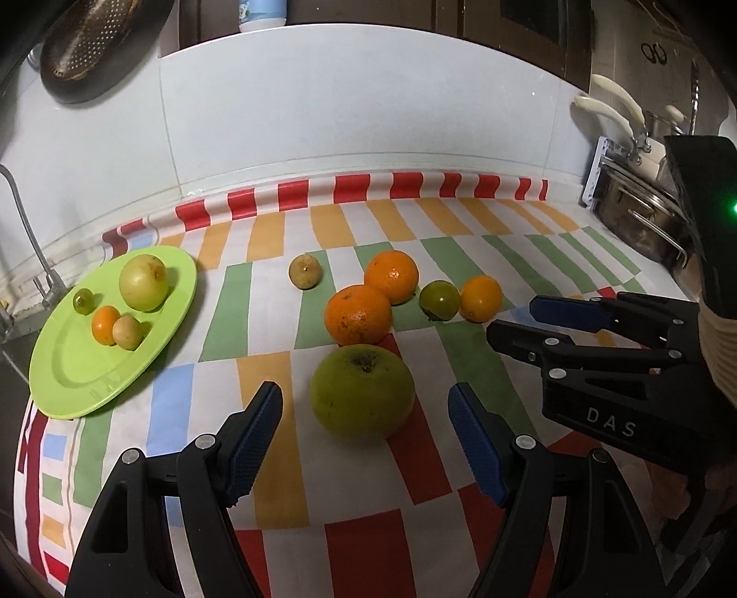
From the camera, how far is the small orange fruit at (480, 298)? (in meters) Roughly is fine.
0.19 meters
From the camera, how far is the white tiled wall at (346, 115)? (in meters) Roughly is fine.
0.29 meters
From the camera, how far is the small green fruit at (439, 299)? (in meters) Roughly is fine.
0.19 meters
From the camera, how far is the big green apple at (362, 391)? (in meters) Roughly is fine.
0.12 meters
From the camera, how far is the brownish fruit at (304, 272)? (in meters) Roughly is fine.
0.21 meters
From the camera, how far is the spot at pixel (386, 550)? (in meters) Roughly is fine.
0.10 meters
